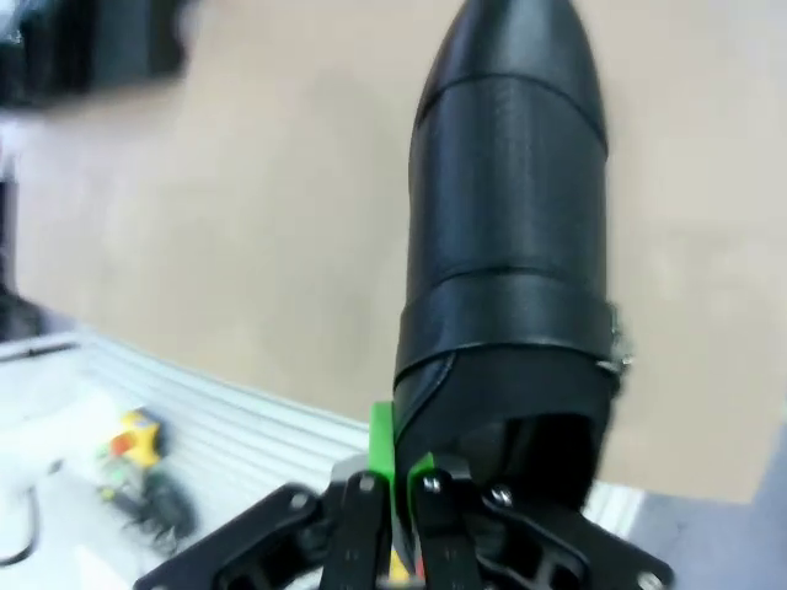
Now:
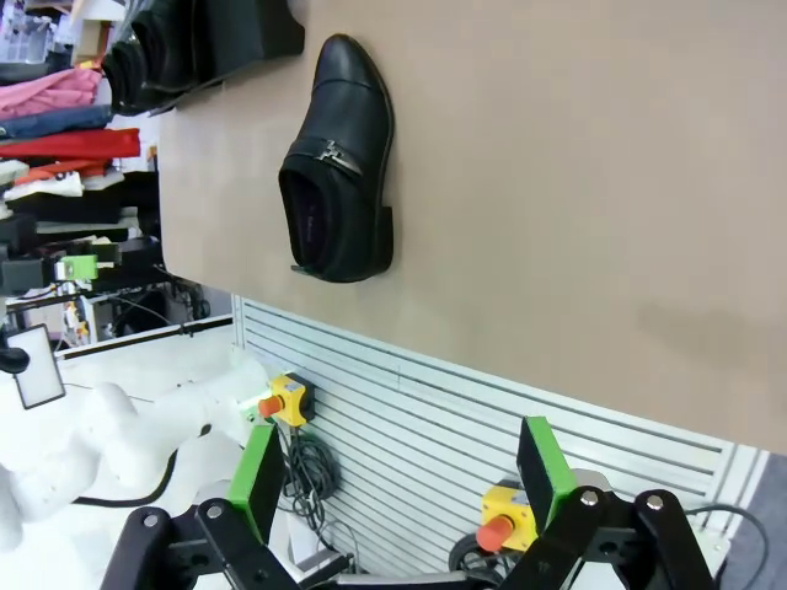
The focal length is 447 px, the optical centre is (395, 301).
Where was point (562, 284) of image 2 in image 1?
hidden
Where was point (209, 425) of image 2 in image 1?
[59, 462]
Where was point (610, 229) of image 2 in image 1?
hidden
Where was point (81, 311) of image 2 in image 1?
out of view
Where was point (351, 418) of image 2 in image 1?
[207, 459]
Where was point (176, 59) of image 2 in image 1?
[57, 67]
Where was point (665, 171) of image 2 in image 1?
hidden
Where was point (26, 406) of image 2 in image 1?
out of view
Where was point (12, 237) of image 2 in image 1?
out of view
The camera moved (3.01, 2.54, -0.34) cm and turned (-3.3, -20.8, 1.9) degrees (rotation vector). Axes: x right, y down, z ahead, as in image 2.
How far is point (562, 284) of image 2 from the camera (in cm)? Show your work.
Same point in image 1: hidden, so can't triangulate
Depth ~ 35.4 cm
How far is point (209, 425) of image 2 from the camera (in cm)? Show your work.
Same point in image 1: (59, 462)
Lens distortion: too large to triangulate
Depth ~ 83.6 cm
